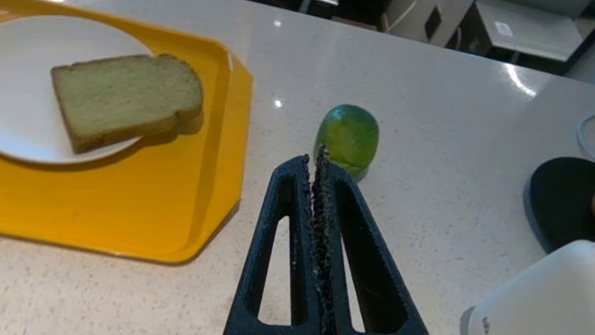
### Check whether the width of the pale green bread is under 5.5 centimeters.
no

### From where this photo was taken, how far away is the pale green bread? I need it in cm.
47.7 centimeters

